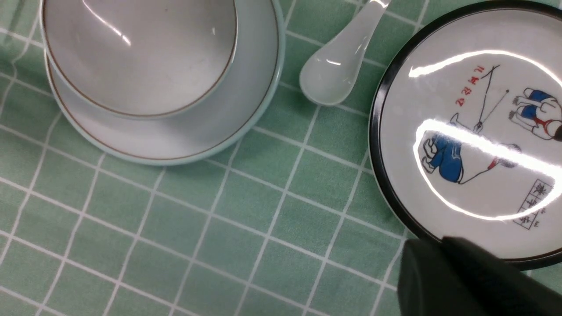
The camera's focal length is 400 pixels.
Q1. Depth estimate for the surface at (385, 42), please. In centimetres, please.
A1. approximately 31.0 centimetres

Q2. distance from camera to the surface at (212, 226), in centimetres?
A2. approximately 31.2 centimetres

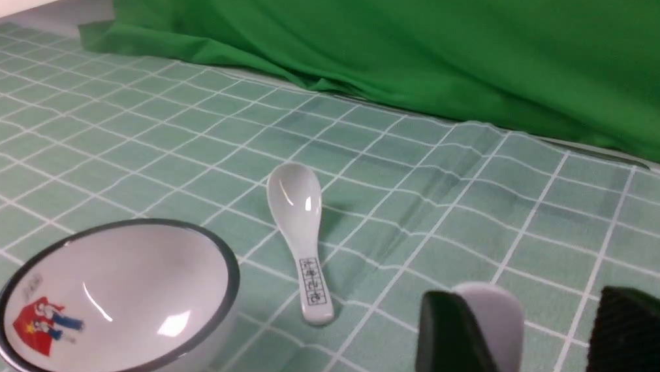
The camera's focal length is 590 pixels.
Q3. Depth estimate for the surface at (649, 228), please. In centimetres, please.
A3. approximately 39.7 centimetres

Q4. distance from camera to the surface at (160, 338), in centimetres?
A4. approximately 29.4 centimetres

